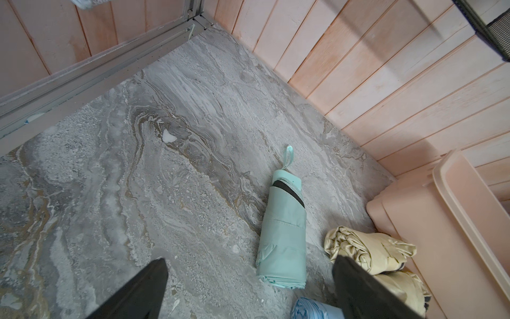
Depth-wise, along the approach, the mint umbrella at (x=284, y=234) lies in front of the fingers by 11.4 centimeters.
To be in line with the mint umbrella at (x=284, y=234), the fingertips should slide 4.7 centimeters to the right.
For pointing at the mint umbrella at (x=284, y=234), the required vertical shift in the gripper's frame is down.
